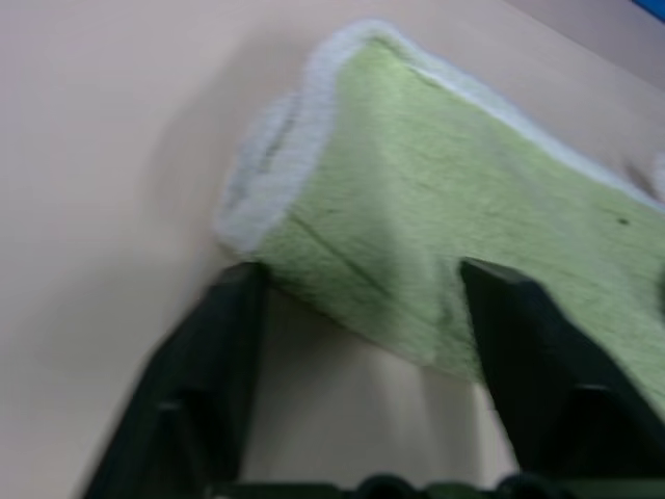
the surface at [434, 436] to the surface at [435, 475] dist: 1.0 centimeters
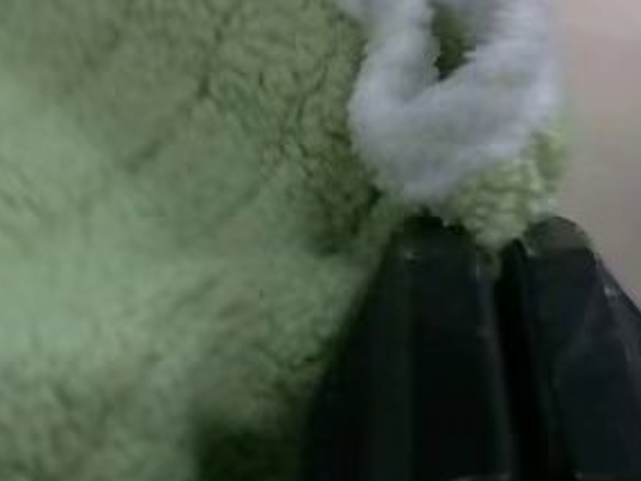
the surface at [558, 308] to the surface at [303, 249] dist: 3.2 centimeters
